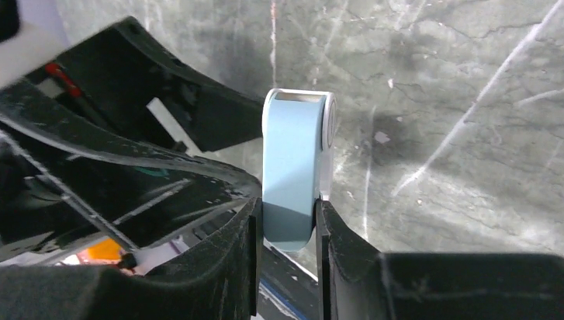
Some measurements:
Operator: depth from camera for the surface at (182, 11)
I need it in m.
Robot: 0.277 m.
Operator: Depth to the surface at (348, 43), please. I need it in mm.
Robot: It's about 169 mm away.
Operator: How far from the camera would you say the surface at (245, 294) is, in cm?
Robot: Roughly 9.4 cm.
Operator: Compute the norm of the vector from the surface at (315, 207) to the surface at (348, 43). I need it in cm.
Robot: approx 8.6 cm
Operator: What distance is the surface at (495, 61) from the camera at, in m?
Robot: Its depth is about 0.122 m.
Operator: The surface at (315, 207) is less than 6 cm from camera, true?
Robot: No.
